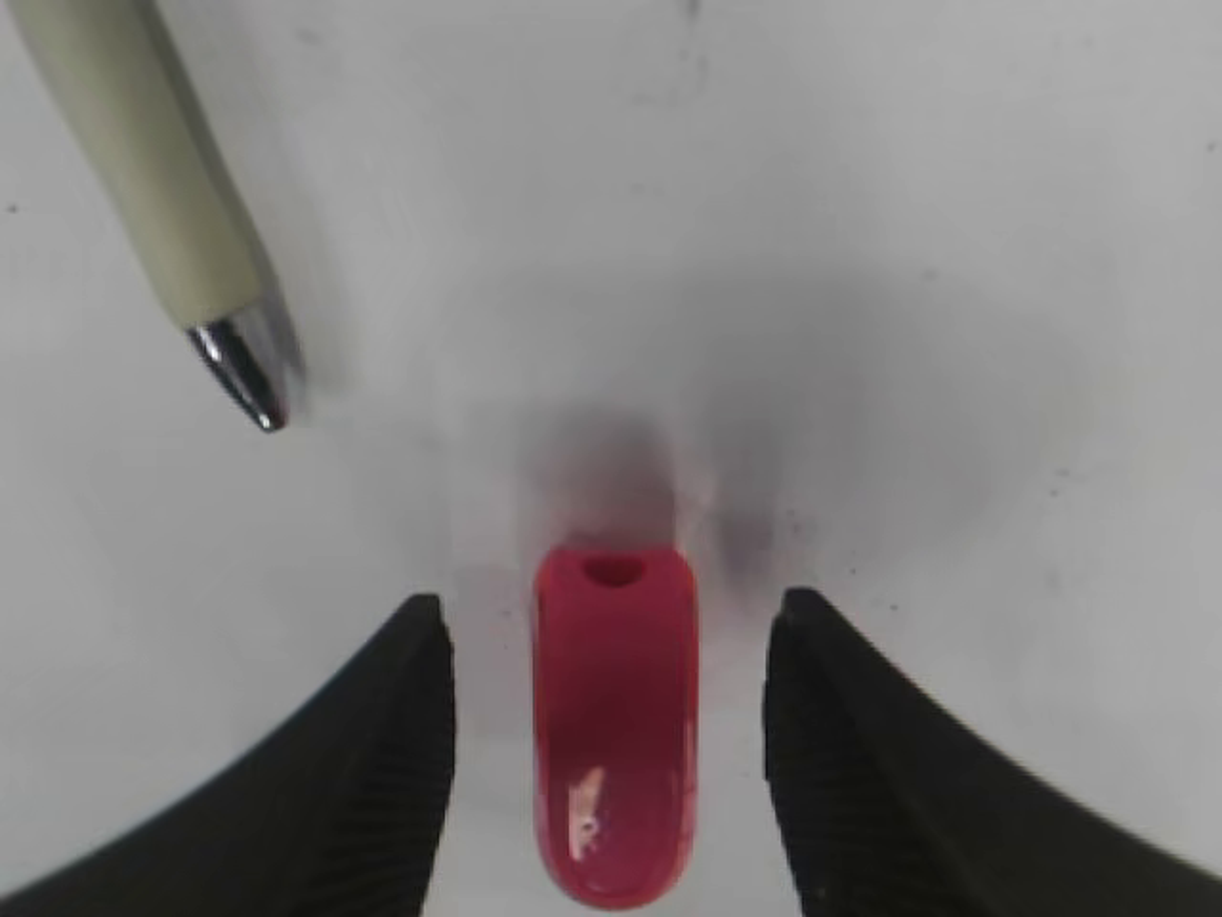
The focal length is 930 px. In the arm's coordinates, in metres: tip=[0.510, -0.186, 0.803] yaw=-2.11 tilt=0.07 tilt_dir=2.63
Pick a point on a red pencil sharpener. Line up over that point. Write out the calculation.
Red pencil sharpener: at (611, 747)
Spot straight below the gripper: (605, 619)
Offset right in the picture ≈ 0.000 m
Offset up in the picture ≈ -0.004 m
Picture right, in the arm's axes = (cos(yaw), sin(yaw)) = (cos(-2.11), sin(-2.11)) = (-0.513, -0.858)
Picture up, in the arm's axes = (-sin(yaw), cos(yaw)) = (0.858, -0.513)
Move = offset right * picture right + offset up * picture up = 0.000 * (-0.513, -0.858) + (-0.004) * (0.858, -0.513) = (-0.003, 0.002) m
Goal = tip + move = (0.510, -0.186) + (-0.003, 0.002) = (0.507, -0.184) m
Distance to move = sqrt((-0.003)^2 + 0.002^2) = 0.004 m
Lined up to begin with (within 0.02 m)? 0.004 < 0.02, so yes
